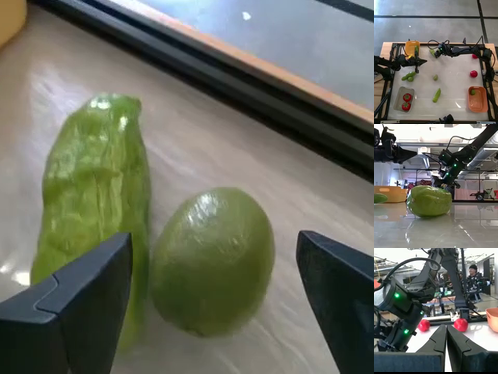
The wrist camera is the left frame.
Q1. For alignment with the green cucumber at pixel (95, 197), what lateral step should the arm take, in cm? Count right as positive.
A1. -4.8

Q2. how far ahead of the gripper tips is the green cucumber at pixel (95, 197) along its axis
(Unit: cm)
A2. 2.8

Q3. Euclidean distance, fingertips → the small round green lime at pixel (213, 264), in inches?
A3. 0.3

